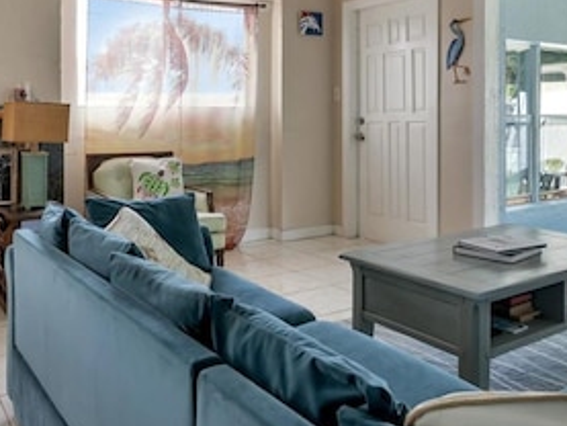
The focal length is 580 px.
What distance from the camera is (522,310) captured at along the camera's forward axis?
2.51 meters

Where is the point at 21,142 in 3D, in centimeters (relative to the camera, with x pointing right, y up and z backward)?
(-163, 45, -352)

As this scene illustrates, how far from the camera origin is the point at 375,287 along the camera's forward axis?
2498 millimetres

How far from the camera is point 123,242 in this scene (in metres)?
1.64

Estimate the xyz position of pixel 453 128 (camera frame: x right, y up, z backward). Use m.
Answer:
(1.28, 0.66, -4.37)

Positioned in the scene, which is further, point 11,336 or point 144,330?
point 11,336

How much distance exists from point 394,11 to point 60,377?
13.4ft

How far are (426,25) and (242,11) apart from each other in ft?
5.00

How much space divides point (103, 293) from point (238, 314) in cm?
46

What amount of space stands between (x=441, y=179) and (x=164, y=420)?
12.2ft

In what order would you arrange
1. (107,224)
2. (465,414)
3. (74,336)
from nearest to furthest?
(465,414), (74,336), (107,224)

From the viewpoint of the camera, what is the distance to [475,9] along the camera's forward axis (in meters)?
4.00

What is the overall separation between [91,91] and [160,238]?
7.15 ft

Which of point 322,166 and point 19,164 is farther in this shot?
point 322,166

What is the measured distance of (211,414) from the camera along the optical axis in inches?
39.7

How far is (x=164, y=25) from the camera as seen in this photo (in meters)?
4.33

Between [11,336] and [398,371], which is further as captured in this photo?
[11,336]

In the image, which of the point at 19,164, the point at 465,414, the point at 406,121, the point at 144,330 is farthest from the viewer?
the point at 406,121

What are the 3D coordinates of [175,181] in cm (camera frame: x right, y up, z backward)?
(-79, 25, -416)

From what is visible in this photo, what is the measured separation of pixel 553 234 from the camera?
302 cm

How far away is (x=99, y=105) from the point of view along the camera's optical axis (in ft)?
13.6

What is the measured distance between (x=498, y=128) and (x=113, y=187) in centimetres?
277

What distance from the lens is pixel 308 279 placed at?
4.09 metres
